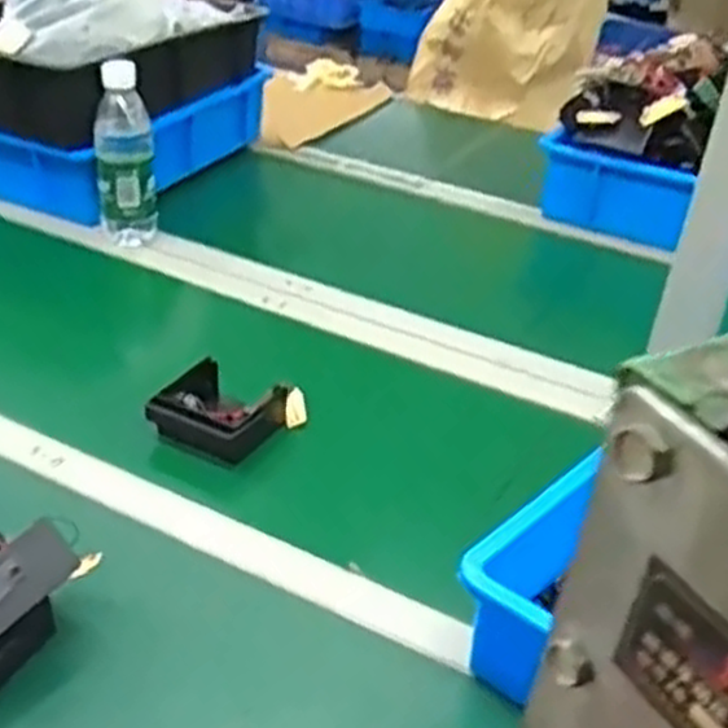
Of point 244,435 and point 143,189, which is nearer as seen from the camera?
point 244,435

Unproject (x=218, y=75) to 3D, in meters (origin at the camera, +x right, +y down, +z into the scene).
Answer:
(-0.191, -0.363, 1.343)

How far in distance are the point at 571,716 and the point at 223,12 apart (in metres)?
1.243

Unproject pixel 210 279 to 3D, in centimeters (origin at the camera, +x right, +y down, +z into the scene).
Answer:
(-16.9, -8.8, 109.6)

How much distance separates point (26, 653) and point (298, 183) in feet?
3.004

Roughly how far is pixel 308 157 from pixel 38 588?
3.083ft

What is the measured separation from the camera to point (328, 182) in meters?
1.405

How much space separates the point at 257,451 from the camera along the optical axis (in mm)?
858

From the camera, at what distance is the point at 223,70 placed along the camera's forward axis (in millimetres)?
1353

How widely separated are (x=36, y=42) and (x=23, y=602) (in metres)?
0.787

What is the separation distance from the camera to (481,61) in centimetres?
179.2

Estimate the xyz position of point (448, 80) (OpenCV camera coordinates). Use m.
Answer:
(0.142, -0.476, 1.820)

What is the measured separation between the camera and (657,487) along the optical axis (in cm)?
17.1

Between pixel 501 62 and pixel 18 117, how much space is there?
906mm

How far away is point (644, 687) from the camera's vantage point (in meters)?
0.184

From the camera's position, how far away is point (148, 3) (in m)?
1.195

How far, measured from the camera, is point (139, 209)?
3.655 feet

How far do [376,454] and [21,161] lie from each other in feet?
1.881

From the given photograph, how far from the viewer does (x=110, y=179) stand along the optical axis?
1.095 m
